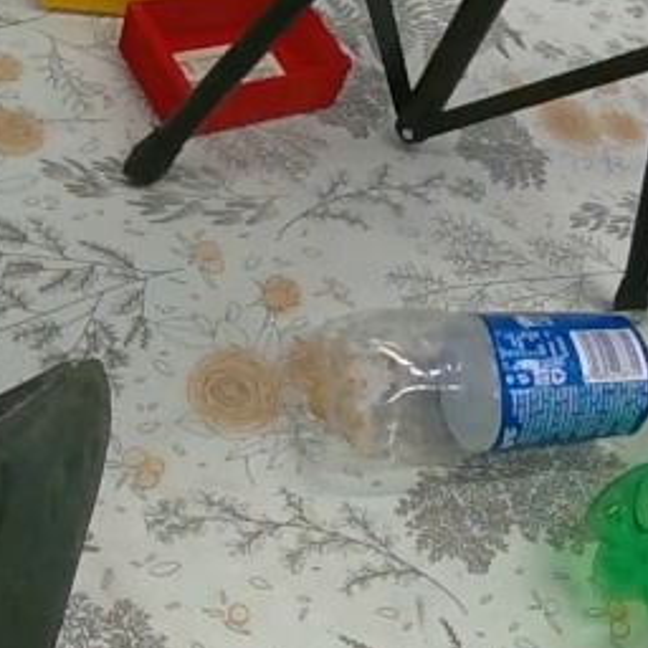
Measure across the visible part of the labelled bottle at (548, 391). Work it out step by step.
True size ≈ 5.5 cm
Edge pixels: (548, 315), (548, 444)
Apparent size = 444 - 315 = 129 px
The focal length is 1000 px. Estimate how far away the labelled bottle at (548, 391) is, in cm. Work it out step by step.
Distance = focal length · true size / apparent size = 1000 · 5.5 / 129 = 42.6 cm
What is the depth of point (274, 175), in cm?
49.2
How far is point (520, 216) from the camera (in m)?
0.54
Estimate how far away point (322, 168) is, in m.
0.51
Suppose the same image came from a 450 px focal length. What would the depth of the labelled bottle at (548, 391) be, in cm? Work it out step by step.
Distance = focal length · true size / apparent size = 450 · 5.5 / 129 = 19.2 cm
